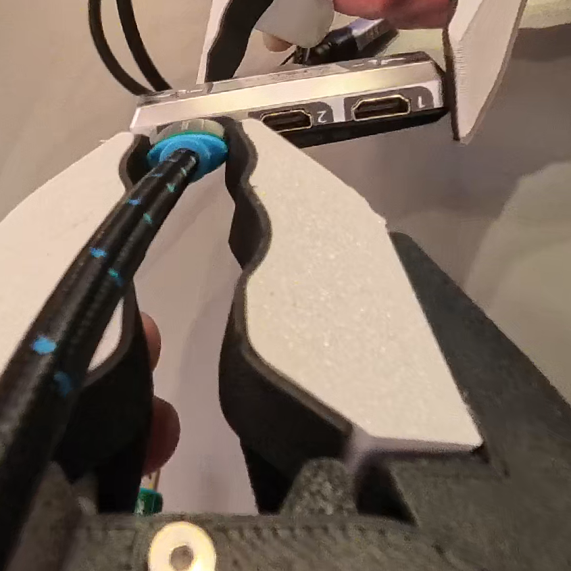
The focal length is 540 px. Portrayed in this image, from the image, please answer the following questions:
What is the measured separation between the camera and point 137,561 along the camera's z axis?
0.053 m

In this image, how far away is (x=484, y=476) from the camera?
0.069 m

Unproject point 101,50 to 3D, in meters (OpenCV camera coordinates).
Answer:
(-0.102, -0.131, 0.273)

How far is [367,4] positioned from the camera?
21.6 cm

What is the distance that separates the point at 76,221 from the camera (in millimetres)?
91

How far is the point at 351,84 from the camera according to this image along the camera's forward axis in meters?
0.148

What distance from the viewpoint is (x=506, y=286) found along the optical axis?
263 millimetres

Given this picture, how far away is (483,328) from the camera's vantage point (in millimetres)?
85

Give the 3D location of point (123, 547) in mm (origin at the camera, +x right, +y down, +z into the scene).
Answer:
(-15, 23, 53)

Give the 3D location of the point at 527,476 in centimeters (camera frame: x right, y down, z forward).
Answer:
(2.5, 1.9, 7.0)

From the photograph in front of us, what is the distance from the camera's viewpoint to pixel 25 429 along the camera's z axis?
6.2cm

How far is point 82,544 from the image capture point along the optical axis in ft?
0.173
